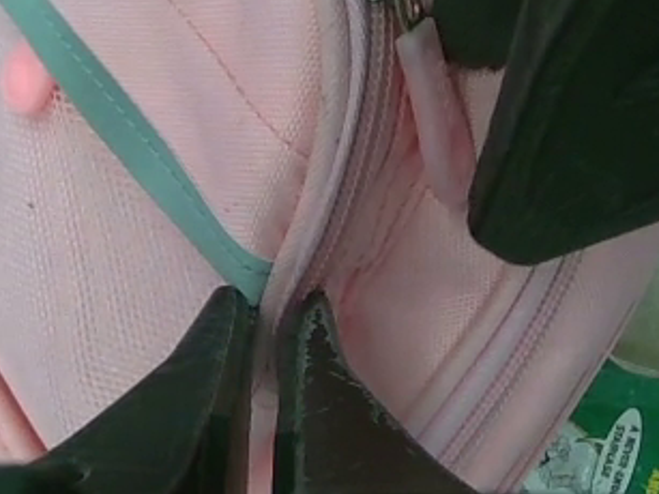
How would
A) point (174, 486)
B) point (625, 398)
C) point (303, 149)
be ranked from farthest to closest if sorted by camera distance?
point (625, 398), point (303, 149), point (174, 486)

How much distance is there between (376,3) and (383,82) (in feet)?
0.042

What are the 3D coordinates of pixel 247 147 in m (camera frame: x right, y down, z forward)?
(-0.014, -0.017, 0.138)

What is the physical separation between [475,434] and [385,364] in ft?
0.071

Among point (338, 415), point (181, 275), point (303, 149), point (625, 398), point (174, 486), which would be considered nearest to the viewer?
point (174, 486)

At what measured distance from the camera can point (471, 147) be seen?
150 mm

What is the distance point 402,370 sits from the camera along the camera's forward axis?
0.155m

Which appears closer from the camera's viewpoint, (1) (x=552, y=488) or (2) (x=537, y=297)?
(2) (x=537, y=297)

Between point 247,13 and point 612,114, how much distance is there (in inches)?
2.86

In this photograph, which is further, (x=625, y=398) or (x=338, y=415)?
(x=625, y=398)

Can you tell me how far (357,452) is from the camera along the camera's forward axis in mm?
83

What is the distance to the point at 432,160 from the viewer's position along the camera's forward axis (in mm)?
148

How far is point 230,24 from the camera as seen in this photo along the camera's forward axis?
14.1cm

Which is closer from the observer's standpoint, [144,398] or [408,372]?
[144,398]

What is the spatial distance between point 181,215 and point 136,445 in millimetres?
68

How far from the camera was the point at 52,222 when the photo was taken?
172mm

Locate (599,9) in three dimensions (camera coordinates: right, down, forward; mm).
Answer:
(24, -21, 74)

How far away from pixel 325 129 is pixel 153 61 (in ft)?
0.131

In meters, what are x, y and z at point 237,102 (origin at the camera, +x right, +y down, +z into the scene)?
(-0.016, -0.025, 0.140)

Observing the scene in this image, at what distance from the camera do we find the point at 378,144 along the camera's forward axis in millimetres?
139

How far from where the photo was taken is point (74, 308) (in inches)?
6.68

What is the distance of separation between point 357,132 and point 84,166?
2.47 inches

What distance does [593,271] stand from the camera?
6.19 inches
